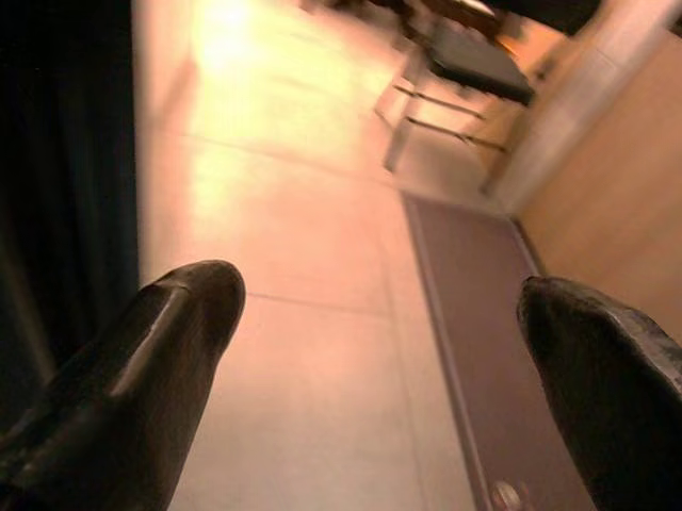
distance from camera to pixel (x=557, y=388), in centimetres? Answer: The depth is 8.8 centimetres.
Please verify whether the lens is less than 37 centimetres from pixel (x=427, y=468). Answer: no
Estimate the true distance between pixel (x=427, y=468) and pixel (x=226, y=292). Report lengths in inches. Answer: It comes to 35.6 inches.
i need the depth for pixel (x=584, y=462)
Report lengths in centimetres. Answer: Close to 8.0 centimetres.
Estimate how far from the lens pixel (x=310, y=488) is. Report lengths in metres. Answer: The camera is 0.793 metres from pixel (x=310, y=488).
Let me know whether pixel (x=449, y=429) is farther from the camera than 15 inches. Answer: yes
